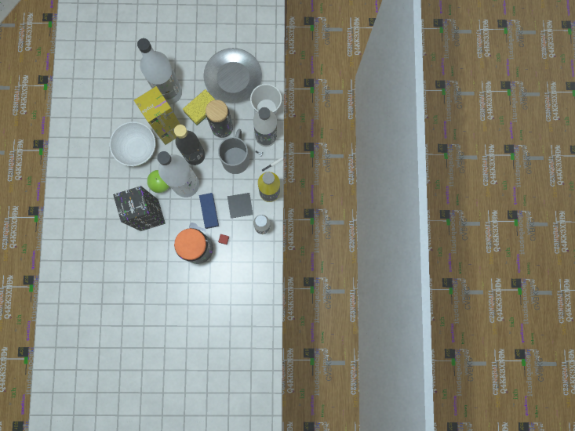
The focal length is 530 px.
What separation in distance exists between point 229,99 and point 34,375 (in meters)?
0.941

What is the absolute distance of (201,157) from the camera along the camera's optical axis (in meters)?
1.498

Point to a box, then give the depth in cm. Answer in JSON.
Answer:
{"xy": [158, 114], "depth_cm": 133.6}

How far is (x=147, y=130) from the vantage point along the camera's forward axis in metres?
1.504

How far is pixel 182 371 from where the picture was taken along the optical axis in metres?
1.442

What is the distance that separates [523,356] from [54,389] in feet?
6.169

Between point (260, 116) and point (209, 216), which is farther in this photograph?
point (209, 216)

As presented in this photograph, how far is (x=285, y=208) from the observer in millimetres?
2377

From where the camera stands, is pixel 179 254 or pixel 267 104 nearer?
pixel 179 254

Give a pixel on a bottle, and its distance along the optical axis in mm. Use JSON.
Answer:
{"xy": [159, 72], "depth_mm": 1359}

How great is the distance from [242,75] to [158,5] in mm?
336

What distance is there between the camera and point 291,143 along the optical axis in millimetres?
2423

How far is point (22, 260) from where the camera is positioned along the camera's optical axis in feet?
7.618

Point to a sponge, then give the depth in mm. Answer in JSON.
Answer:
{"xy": [198, 107], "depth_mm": 1527}

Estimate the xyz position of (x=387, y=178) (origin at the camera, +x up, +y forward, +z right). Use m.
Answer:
(0.120, 1.709, 0.324)

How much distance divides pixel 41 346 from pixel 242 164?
2.439 ft

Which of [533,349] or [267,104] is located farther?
[533,349]

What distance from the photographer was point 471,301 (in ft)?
7.643

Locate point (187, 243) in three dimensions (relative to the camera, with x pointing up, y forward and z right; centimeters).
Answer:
(-7.1, 135.2, -25.5)

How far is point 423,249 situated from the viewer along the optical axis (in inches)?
51.49
